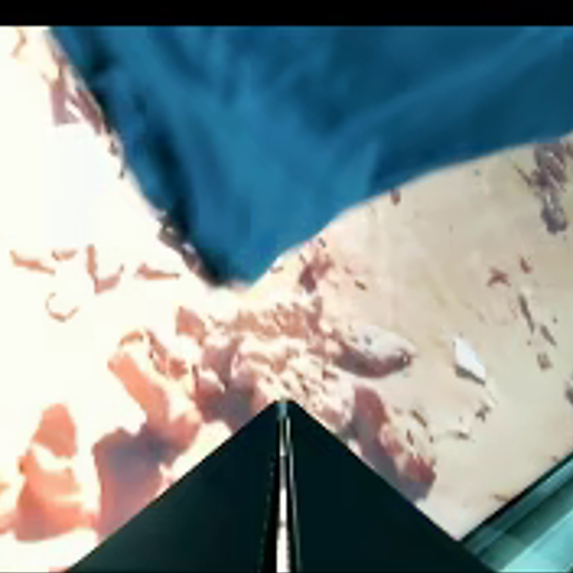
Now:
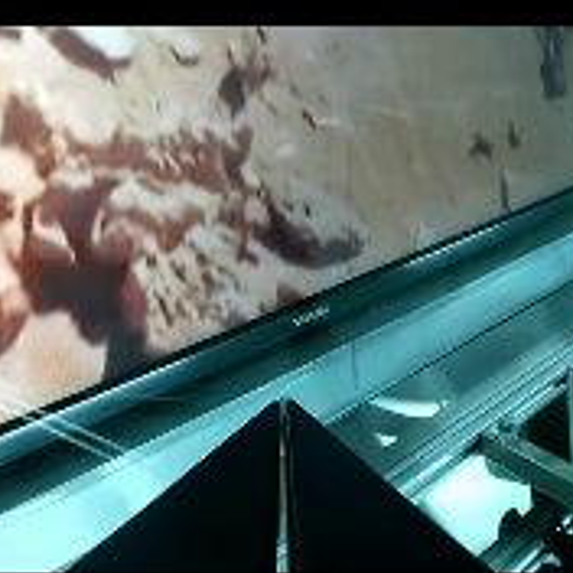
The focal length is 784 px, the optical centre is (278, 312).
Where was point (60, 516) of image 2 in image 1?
out of view
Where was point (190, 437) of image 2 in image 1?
out of view
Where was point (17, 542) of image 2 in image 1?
out of view
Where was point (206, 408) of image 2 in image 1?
out of view
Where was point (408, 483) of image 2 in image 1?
out of view
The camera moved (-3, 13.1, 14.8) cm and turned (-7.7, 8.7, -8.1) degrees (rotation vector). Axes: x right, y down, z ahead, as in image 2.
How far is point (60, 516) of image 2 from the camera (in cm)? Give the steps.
Same point in image 1: out of view, so can't triangulate
Depth by eye ≈ 34.0 cm
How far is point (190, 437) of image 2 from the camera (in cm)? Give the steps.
Same point in image 1: out of view, so can't triangulate
Depth by eye ≈ 38.3 cm
